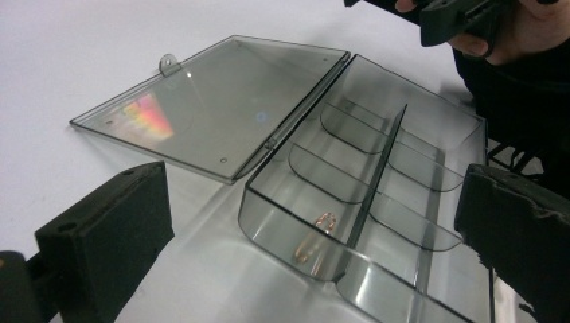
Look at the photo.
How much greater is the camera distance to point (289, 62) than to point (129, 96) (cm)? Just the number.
8.9
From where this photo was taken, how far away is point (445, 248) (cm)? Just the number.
18.8
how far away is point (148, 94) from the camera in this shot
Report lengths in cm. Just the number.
22.0
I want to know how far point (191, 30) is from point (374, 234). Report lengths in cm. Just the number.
25.9
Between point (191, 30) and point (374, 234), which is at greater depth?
point (191, 30)
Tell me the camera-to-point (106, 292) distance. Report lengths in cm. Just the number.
6.2
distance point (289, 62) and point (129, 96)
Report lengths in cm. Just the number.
15.8
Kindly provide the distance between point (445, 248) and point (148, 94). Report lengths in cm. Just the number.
23.5
